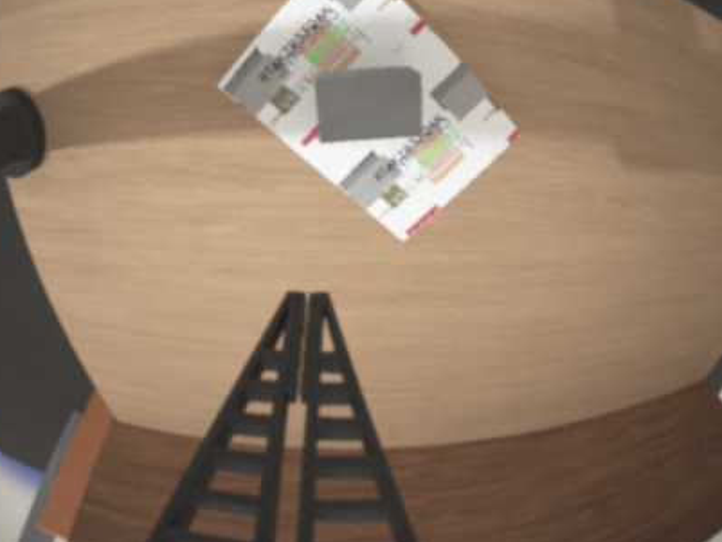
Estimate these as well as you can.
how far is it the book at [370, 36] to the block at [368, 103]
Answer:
58 millimetres
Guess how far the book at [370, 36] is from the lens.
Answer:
222 millimetres
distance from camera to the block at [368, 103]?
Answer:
211 millimetres
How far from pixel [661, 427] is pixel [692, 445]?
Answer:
90 millimetres
